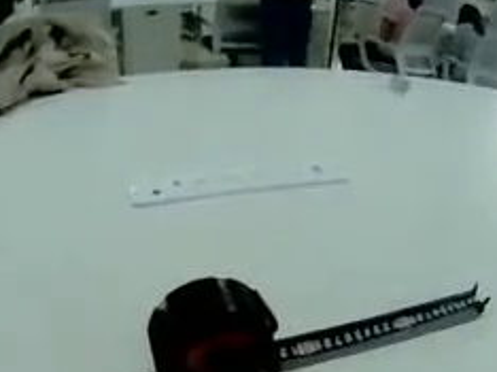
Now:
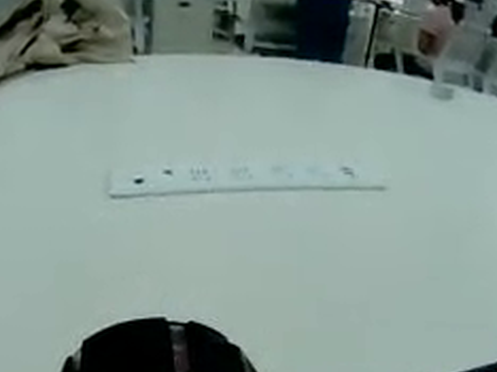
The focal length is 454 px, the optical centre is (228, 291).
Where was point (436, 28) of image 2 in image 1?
[396, 15]
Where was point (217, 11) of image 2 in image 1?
[183, 14]
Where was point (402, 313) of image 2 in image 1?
[365, 273]
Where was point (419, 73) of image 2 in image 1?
[382, 60]
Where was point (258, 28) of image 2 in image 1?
[224, 29]
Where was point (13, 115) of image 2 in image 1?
[31, 141]
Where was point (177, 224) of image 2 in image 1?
[191, 222]
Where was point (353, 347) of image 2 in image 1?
[330, 298]
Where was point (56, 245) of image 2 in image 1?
[102, 245]
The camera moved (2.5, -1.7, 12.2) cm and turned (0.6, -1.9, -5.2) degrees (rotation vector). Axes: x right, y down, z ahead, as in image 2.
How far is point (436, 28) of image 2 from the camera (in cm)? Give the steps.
In image 1: (396, 15)
Lens distortion: too large to triangulate
Depth: about 233.5 cm
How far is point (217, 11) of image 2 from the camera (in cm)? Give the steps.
In image 1: (183, 14)
Lens distortion: too large to triangulate
Depth: about 271.9 cm
